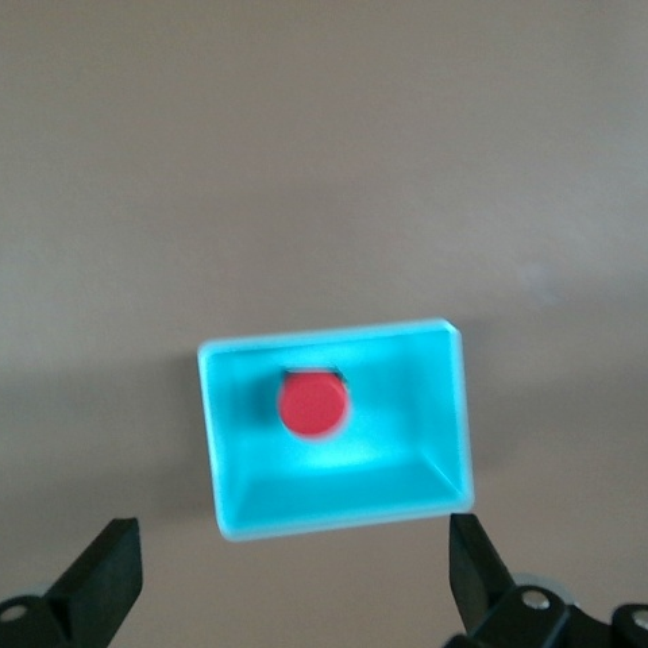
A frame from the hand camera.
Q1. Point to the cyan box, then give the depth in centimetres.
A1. (x=219, y=444), 29.7 centimeters

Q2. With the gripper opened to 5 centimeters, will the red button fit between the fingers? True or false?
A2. True.

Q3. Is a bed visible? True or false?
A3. False.

